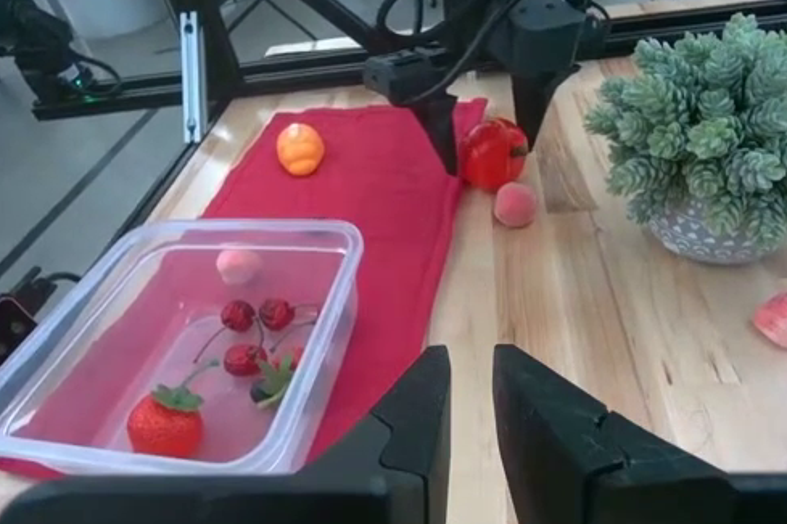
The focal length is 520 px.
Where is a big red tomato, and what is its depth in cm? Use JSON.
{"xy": [496, 140], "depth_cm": 42.1}
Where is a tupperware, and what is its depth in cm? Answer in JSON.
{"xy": [124, 335], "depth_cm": 32.9}
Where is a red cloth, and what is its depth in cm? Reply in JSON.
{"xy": [382, 185], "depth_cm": 46.6}
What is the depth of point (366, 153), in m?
0.51
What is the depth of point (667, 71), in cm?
29.0
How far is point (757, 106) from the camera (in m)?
0.26
